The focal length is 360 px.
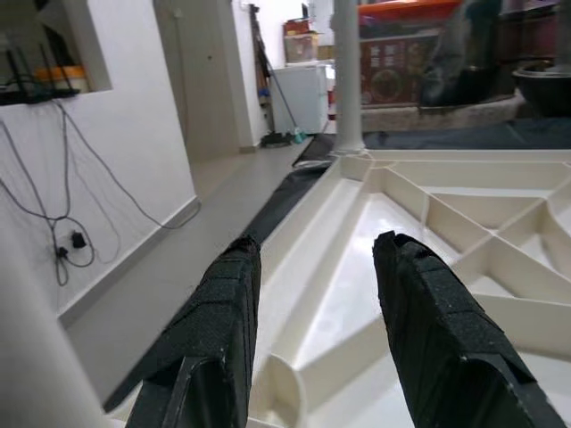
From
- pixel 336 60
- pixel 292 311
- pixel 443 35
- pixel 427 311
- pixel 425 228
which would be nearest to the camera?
pixel 427 311

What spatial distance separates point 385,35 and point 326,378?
984 millimetres

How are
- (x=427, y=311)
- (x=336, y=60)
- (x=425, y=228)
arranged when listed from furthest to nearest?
(x=336, y=60), (x=425, y=228), (x=427, y=311)

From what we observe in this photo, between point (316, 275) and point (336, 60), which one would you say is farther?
point (336, 60)

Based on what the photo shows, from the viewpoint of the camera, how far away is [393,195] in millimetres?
374

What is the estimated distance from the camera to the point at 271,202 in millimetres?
463

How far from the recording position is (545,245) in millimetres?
261

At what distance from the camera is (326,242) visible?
11.48 inches

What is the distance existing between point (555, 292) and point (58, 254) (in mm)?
1483

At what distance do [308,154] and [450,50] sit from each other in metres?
0.56

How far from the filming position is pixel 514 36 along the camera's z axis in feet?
3.02

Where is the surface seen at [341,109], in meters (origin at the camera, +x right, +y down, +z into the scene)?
(0.069, -0.131, 0.464)

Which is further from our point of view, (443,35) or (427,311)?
(443,35)

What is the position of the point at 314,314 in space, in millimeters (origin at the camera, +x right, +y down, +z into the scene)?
(17, 67, 231)

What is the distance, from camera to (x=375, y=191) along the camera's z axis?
39.7cm

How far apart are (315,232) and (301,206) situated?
3.1cm

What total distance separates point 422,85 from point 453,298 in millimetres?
1016

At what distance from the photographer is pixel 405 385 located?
0.258ft

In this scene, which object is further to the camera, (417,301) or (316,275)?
(316,275)

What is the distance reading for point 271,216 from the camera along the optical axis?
1.376 feet

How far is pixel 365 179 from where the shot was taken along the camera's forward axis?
38.4 centimetres

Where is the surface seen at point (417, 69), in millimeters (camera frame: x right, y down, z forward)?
(349, -378, 960)

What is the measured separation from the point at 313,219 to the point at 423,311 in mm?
268
